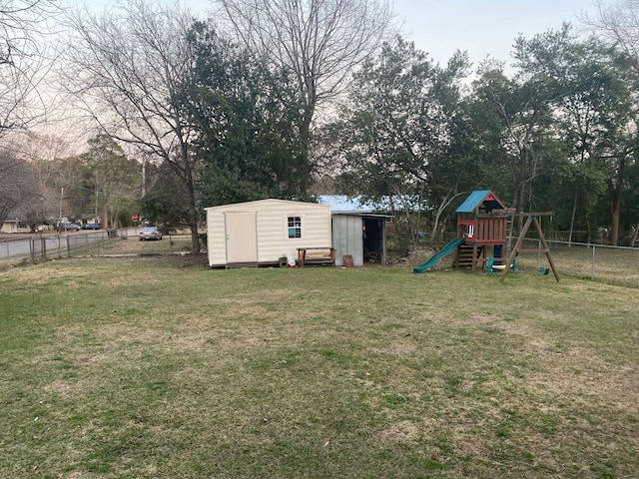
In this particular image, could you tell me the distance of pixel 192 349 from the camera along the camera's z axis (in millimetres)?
5516

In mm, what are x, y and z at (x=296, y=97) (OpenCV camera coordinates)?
(-1112, -6740, 19953)

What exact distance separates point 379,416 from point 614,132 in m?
24.0

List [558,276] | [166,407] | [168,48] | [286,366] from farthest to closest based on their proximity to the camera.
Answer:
[168,48], [558,276], [286,366], [166,407]

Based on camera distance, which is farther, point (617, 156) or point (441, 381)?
point (617, 156)

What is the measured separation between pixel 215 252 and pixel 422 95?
11.5 meters

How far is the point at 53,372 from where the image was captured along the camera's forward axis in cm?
469

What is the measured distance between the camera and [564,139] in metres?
22.4

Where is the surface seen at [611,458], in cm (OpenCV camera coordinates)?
(207, 155, 299)

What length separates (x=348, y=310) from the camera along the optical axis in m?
7.78

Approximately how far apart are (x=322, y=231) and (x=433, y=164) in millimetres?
6814

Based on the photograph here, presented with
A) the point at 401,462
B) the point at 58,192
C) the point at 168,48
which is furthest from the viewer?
the point at 58,192

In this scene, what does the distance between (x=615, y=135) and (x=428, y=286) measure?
17.8 m

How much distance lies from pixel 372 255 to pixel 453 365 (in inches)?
527

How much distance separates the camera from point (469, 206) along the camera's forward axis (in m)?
13.5

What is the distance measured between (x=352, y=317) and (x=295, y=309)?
1.26m

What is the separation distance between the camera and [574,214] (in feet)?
79.4

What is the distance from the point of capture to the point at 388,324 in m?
6.72

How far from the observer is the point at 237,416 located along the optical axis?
3.63 metres

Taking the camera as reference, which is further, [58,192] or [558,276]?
[58,192]

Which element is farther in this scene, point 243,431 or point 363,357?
point 363,357

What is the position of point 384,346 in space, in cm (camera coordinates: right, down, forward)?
(86, 142, 557)

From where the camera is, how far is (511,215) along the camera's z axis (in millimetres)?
13273
